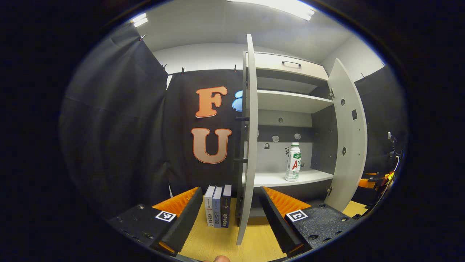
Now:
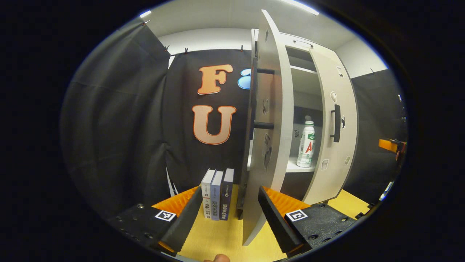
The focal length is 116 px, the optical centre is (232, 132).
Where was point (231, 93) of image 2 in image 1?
[227, 116]
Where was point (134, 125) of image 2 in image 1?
[139, 146]
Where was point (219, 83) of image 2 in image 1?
[215, 106]
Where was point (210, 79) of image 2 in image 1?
[206, 102]
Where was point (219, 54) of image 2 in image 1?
[214, 75]
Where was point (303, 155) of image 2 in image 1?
[290, 171]
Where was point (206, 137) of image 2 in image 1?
[205, 157]
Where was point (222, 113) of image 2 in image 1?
[219, 135]
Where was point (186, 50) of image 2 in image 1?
[183, 70]
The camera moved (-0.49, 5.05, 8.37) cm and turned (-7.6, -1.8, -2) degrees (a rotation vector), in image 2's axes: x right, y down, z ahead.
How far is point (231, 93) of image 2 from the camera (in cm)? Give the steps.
Same point in image 1: (227, 116)
Lens distortion: too large to triangulate
Depth ≈ 79.8 cm
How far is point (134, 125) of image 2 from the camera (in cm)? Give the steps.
Same point in image 1: (139, 146)
Lens distortion: too large to triangulate
Depth ≈ 49.9 cm
